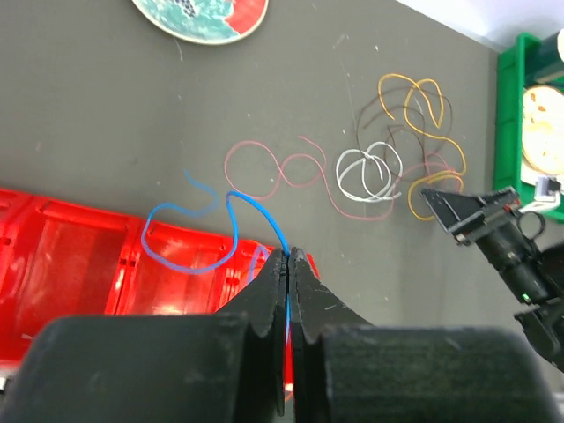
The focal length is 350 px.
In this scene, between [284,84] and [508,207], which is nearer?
[508,207]

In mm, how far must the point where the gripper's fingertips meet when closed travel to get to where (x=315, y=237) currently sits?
412

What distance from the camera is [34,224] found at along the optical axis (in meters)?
0.393

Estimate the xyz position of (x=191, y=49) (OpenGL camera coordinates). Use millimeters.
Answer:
(-144, 247, -520)

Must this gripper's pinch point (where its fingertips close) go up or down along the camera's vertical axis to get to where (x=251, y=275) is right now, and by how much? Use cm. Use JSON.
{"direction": "down", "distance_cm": 6.7}

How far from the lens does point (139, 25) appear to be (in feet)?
1.633

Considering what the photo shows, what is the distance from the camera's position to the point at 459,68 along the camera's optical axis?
28.17 inches

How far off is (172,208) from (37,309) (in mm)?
202

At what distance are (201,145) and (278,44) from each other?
224 millimetres

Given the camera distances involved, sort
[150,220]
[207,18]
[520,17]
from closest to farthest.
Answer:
[150,220] < [207,18] < [520,17]

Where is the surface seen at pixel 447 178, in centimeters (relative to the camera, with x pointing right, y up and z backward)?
(31.8, 6.6, -67.7)

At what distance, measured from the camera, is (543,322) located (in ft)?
1.407

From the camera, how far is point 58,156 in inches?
17.47

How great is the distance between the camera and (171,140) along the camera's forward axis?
0.496 meters

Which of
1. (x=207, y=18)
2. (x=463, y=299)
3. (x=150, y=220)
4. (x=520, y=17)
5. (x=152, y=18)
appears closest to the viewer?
(x=150, y=220)

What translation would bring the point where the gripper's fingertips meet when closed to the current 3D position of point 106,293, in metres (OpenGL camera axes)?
(-0.234, -0.086, -0.293)

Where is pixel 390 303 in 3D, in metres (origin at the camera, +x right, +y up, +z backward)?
(0.181, -0.158, -0.595)

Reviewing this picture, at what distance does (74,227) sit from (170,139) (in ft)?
0.566

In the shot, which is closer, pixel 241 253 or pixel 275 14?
pixel 241 253

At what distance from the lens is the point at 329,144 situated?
586mm

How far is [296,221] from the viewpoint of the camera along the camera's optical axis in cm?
54.9

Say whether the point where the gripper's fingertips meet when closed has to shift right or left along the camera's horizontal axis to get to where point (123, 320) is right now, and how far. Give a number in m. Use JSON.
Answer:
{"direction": "left", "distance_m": 0.017}

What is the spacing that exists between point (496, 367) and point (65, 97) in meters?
0.553

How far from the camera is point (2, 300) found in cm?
36.4

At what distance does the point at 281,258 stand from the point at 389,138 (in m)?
0.556

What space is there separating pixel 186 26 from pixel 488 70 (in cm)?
63.9

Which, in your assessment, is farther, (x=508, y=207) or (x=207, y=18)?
(x=207, y=18)
